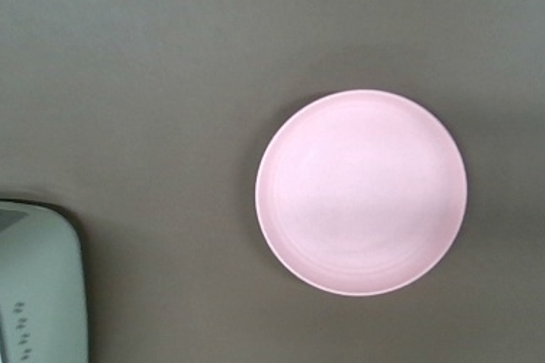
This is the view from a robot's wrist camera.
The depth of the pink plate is 55 cm.
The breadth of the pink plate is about 20 cm.
